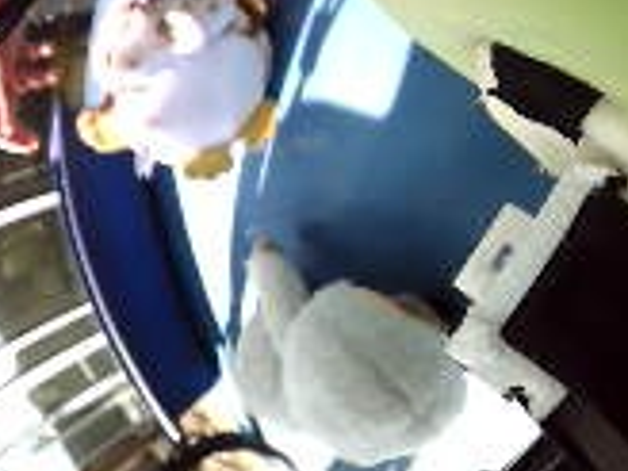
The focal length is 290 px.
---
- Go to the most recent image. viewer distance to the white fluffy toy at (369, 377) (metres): 0.087
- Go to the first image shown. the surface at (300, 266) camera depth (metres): 0.197
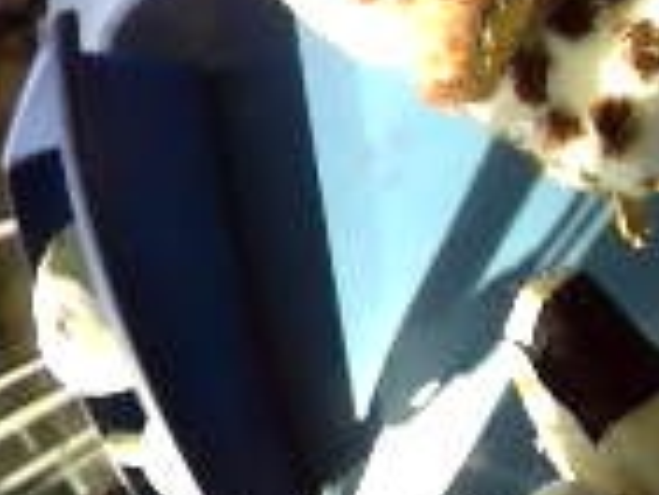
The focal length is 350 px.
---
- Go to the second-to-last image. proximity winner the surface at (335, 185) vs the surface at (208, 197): surface at (335, 185)
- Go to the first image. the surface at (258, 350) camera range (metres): 0.149
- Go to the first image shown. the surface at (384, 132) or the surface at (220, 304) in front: surface at (384, 132)
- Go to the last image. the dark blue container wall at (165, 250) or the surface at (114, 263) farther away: dark blue container wall at (165, 250)
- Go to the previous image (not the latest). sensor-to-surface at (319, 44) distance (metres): 0.141
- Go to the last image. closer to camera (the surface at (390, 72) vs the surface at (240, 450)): surface at (390, 72)
